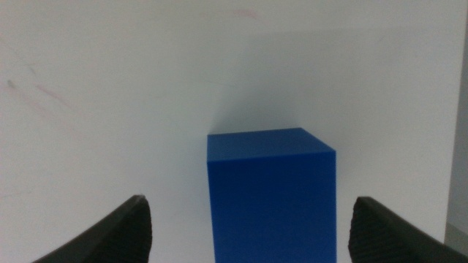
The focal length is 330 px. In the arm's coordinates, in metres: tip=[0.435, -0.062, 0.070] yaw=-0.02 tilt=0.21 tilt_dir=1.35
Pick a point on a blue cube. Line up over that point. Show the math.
Blue cube: pixel (272, 193)
Going straight down, the gripper lands at: (249, 206)
Gap right in the picture ≈ 0.009 m
Gap up in the picture ≈ 0.005 m
Picture right, in the arm's axes = (cos(yaw), sin(yaw)) = (cos(-0.02), sin(-0.02)) = (1.000, -0.020)
Picture up, in the arm's axes = (-sin(yaw), cos(yaw)) = (0.020, 1.000)
Move = gap right × picture right + gap up × picture up = 0.009 × (1.000, -0.020) + 0.005 × (0.020, 1.000) = (0.009, 0.005) m
New position = tip + move = (0.435, -0.062) + (0.009, 0.005) = (0.444, -0.057) m
Distance to move = √(0.009² + 0.005²) = 0.010 m
Lined up before moving (within 0.02 m)? 0.010 < 0.02, so yes
